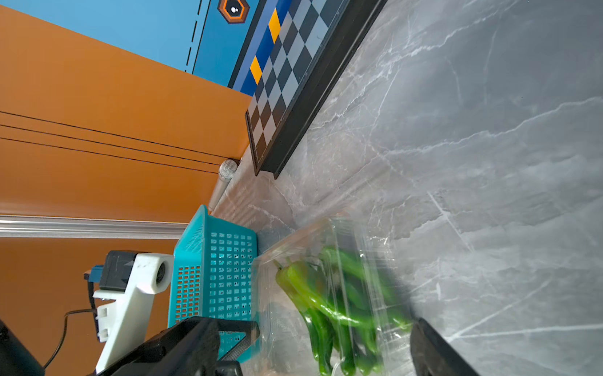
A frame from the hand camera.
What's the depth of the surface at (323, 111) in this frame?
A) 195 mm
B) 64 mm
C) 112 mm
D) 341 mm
D)

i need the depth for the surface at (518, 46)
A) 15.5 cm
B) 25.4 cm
A)

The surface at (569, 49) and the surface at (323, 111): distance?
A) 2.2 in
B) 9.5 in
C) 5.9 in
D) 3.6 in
B)

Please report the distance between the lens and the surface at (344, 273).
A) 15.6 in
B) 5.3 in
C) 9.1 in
C)

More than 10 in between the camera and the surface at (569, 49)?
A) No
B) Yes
A)

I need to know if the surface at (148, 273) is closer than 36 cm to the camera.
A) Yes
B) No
A)

